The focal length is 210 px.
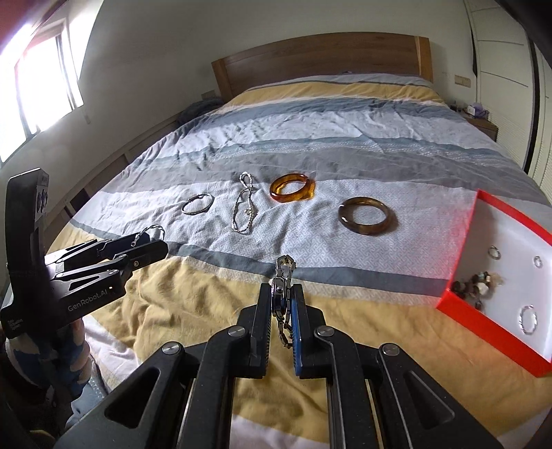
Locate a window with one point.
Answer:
(41, 87)

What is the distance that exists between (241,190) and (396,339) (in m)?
0.357

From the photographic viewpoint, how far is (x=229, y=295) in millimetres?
240

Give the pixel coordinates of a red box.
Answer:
(461, 311)

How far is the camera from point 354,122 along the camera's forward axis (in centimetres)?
60.9

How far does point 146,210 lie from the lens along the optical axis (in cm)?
44.3

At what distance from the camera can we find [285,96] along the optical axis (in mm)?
1126

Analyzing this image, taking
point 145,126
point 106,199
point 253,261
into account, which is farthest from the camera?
point 145,126

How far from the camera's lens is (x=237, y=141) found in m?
0.672

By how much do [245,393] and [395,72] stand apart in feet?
6.130

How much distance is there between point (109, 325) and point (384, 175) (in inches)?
20.59

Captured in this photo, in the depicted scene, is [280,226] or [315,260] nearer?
[315,260]

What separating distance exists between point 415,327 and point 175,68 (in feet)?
8.136

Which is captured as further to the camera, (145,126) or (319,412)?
(145,126)

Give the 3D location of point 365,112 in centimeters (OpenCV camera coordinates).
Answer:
(33.3, -48.6, 69.1)

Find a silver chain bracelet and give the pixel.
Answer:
[283, 267]

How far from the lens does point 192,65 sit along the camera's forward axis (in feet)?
4.783

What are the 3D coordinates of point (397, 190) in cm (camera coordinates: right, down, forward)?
(18.6, -7.1, 29.9)

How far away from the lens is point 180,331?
8.11 inches

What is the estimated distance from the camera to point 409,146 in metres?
0.418
